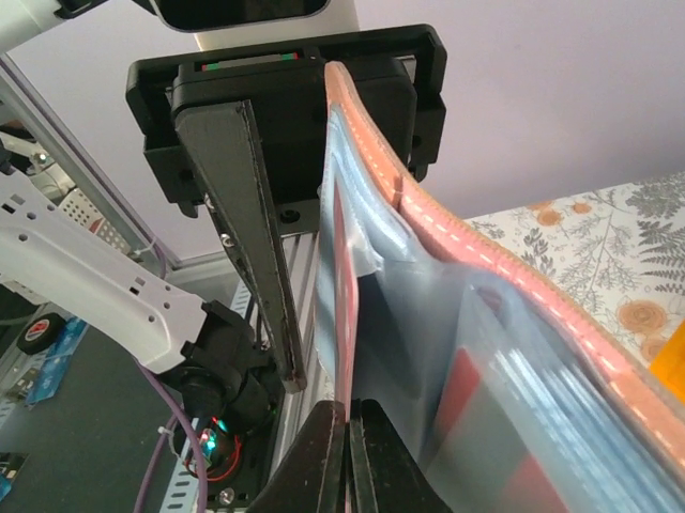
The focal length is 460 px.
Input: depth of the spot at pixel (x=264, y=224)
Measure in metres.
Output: 0.119m
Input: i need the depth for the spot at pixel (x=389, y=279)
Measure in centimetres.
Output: 8.2cm
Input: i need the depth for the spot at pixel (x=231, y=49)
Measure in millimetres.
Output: 143mm
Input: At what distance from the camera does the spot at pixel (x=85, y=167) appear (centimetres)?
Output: 67.2cm
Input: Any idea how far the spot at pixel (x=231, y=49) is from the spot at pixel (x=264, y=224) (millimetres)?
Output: 63mm
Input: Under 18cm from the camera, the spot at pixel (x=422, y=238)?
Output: Yes
